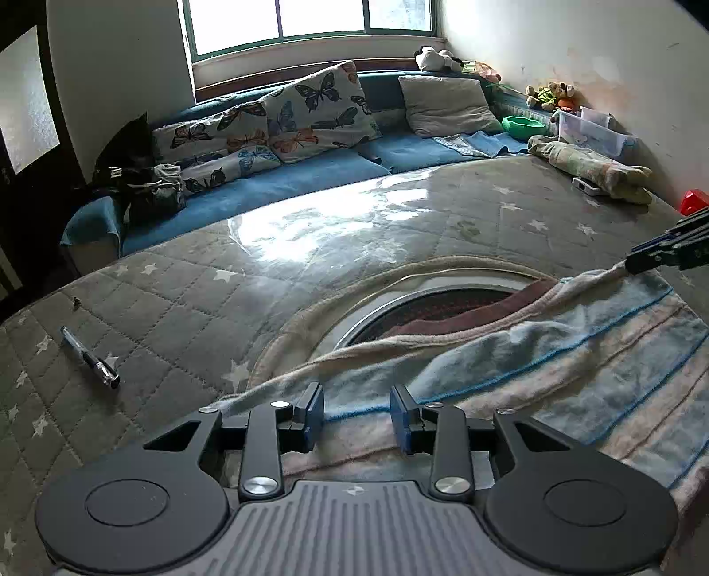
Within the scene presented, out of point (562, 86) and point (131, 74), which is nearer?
point (131, 74)

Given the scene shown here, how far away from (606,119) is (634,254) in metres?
1.650

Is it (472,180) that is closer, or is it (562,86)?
(472,180)

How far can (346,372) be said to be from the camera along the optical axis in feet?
0.615

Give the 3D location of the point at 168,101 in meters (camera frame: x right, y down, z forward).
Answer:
(-1.024, -1.134, 1.302)

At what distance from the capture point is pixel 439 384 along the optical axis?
18.5 centimetres

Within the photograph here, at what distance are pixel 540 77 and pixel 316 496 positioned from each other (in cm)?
250.8

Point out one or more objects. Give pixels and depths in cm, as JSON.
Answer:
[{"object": "round mat", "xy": [355, 301], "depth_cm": 26.2}, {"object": "towel", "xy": [554, 367], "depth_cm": 19.0}, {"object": "pen", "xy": [91, 358], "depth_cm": 21.9}, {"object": "grey star-quilted mattress", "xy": [213, 310], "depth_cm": 26.5}]

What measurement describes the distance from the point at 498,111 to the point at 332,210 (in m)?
2.170

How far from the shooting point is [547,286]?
0.821 ft

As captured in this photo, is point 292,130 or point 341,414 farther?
point 292,130

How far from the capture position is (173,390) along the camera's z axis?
0.682ft

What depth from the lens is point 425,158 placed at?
135.3cm

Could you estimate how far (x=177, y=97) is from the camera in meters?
1.315

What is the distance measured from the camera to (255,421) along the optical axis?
3.59 inches

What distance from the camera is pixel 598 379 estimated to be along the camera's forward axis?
0.600 feet

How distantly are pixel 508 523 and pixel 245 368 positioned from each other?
20.4cm

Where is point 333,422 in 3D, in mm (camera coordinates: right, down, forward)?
(-12, 57, 162)
